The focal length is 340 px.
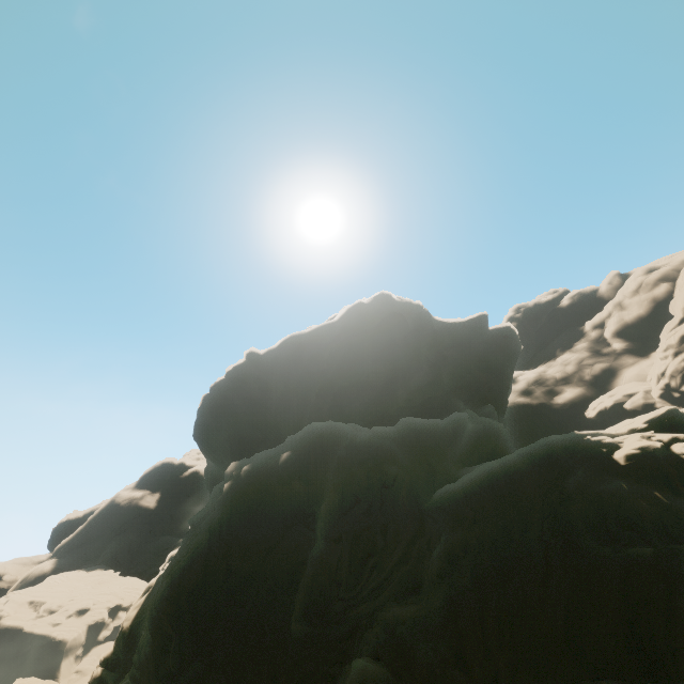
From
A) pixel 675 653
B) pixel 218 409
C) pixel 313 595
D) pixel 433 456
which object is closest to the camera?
pixel 675 653

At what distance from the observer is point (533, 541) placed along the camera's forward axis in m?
16.8

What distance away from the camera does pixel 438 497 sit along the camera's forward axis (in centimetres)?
2019

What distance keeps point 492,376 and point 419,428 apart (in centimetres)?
2846

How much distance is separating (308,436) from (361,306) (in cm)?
2599

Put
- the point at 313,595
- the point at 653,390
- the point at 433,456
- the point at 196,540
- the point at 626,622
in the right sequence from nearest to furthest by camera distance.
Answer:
the point at 626,622 < the point at 313,595 < the point at 196,540 < the point at 433,456 < the point at 653,390

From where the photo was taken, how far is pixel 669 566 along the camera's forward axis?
13.9 meters

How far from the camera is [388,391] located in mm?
41594

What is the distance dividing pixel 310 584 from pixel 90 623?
6928 cm

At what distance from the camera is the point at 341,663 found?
19672 millimetres

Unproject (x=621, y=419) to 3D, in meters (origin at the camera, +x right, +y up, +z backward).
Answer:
(50.03, -13.87, -61.22)

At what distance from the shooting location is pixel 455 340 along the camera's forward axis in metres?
49.0

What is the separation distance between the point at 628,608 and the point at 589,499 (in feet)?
13.4

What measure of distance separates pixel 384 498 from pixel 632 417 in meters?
61.9

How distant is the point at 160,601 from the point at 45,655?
6213 centimetres

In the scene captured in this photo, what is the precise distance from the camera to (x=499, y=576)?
16.5 m

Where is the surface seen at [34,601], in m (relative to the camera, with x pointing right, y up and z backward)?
(-56.85, -47.96, -63.28)

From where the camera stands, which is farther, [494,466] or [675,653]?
[494,466]

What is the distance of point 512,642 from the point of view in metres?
14.7

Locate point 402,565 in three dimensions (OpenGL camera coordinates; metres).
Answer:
(3.51, -13.03, -19.91)

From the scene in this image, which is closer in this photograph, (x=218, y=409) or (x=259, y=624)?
(x=259, y=624)

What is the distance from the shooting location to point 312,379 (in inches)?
1640

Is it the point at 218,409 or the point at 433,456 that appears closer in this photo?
the point at 433,456
